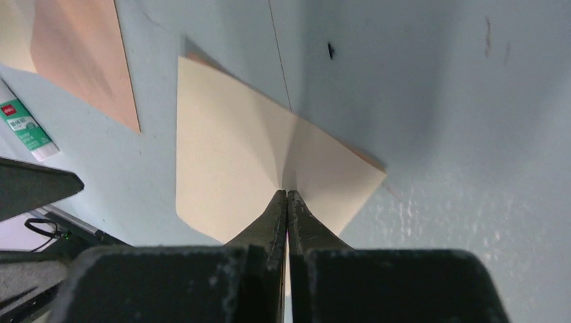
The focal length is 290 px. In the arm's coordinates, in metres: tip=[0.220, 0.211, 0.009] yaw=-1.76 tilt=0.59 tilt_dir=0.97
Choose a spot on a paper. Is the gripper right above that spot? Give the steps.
Paper: at (252, 151)
Spot straight below the gripper: (289, 192)
Error right in the picture ≈ -0.022 m
Error up in the picture ≈ 0.018 m
Picture right, in the arm's axes = (cos(yaw), sin(yaw)) = (cos(-1.76), sin(-1.76)) = (-0.188, -0.982)
Picture up, in the arm's axes = (-sin(yaw), cos(yaw)) = (0.982, -0.188)
Move = error right × picture right + error up × picture up = -0.022 × (-0.188, -0.982) + 0.018 × (0.982, -0.188) = (0.022, 0.018) m
Target = tip + move = (0.220, 0.211) + (0.022, 0.018) = (0.242, 0.229) m
Length of the move = √(0.022² + 0.018²) = 0.028 m
Lined up (within 0.02 m)? 0.028 ≥ 0.02, so no
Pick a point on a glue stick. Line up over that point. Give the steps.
Glue stick: at (18, 119)
Spot straight below the gripper: (289, 192)
Error right in the picture ≈ -0.286 m
Error up in the picture ≈ -0.030 m, ignoring height (the point only appears above the landing spot because of the viewpoint)
Picture right, in the arm's axes = (cos(yaw), sin(yaw)) = (cos(-1.76), sin(-1.76)) = (-0.188, -0.982)
Picture up, in the arm's axes = (-sin(yaw), cos(yaw)) = (0.982, -0.188)
Move = error right × picture right + error up × picture up = -0.286 × (-0.188, -0.982) + (-0.030) × (0.982, -0.188) = (0.024, 0.286) m
Target = tip + move = (0.220, 0.211) + (0.024, 0.286) = (0.244, 0.497) m
Length of the move = √(0.024² + 0.286²) = 0.287 m
Lined up before the move (within 0.02 m)? 0.287 ≥ 0.02, so no
